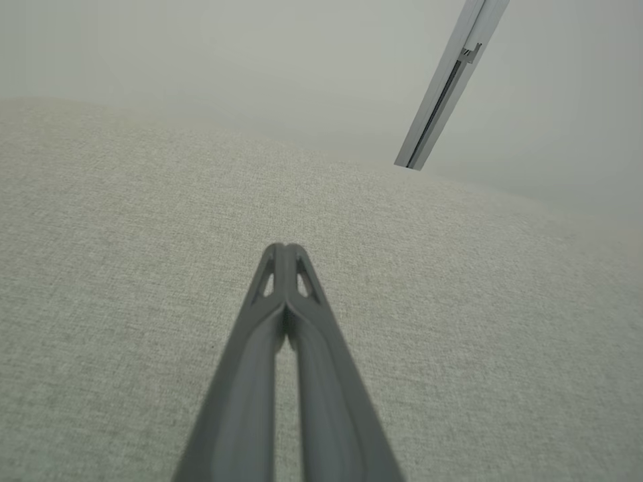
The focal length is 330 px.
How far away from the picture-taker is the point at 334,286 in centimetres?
21.6

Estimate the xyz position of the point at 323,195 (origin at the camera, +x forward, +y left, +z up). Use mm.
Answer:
(304, -2, 44)

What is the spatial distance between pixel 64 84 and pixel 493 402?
87.1 cm

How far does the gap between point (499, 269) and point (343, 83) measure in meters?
0.497

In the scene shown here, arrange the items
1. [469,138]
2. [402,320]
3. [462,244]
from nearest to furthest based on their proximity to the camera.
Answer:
[402,320] < [462,244] < [469,138]

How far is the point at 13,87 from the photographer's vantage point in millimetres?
620

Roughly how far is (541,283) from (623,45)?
62.7 cm

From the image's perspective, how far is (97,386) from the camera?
13.7 centimetres

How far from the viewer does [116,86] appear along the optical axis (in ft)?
2.046

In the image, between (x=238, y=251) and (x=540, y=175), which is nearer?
(x=238, y=251)

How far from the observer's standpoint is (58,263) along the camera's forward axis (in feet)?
0.576

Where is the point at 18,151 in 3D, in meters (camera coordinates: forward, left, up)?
(0.248, 0.257, 0.076)

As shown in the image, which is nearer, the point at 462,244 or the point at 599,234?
the point at 462,244

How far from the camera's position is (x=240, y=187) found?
27.9 cm

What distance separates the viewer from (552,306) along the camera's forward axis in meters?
0.261

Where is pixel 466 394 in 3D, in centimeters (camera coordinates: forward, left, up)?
(18.5, -7.9, -8.4)

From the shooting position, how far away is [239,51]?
23.23 inches

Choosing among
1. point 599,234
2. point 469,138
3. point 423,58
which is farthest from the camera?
point 469,138

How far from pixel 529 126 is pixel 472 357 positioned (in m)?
0.670

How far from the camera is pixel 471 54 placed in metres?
0.614

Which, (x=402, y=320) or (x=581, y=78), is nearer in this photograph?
(x=402, y=320)

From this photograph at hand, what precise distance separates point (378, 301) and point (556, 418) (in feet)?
0.375

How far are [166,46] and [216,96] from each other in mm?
125
